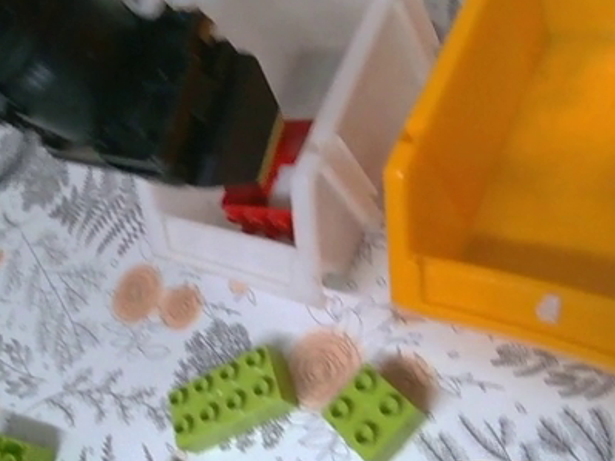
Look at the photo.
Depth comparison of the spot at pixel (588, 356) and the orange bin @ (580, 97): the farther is the orange bin @ (580, 97).
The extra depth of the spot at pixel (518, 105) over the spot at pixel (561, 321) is 86 mm.
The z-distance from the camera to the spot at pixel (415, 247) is 257 mm.
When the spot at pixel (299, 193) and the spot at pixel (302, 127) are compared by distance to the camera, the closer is the spot at pixel (299, 193).
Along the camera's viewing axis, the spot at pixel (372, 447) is 255 mm out.
